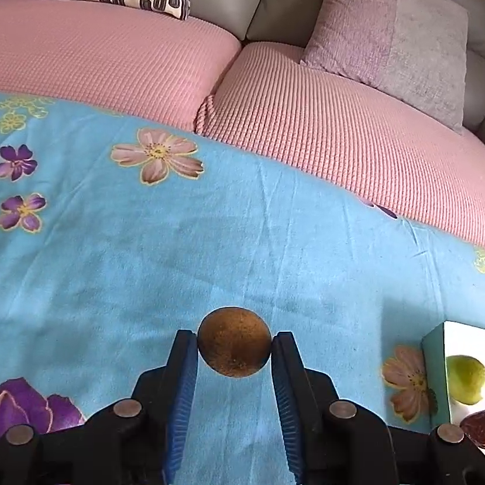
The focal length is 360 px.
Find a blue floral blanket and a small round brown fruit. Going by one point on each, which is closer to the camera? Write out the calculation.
Blue floral blanket: pixel (27, 252), depth: about 22.7 cm
Small round brown fruit: pixel (235, 339), depth: about 11.8 cm
Comparison: 11.8 < 22.7
Closer to the camera: small round brown fruit
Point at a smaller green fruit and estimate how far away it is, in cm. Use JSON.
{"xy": [465, 374], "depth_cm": 23.1}
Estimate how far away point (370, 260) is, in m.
0.33
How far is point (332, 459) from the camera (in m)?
0.06
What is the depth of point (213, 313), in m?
0.13
